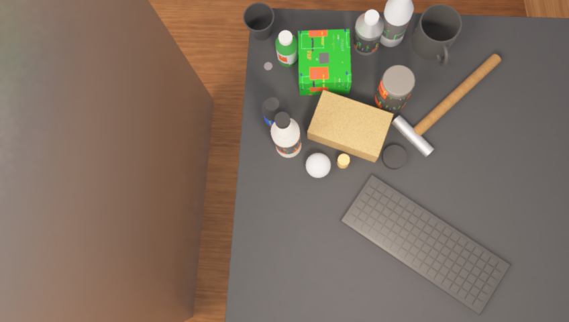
The z-distance from the camera to the hammer seen at (443, 107) is 116.4 cm.
The z-distance from the camera to the cylinder seen at (343, 161) is 113.9 cm.
The z-distance from the camera to pixel (529, 263) is 111.4 cm.
The z-distance from the camera to the bottle seen at (286, 135) is 102.3 cm.
The z-distance from the camera to pixel (439, 243) is 111.7 cm.
The z-distance from the camera to pixel (294, 223) is 116.1 cm.
Comparing pixel (435, 176) with pixel (196, 132), the object at greater depth is pixel (196, 132).
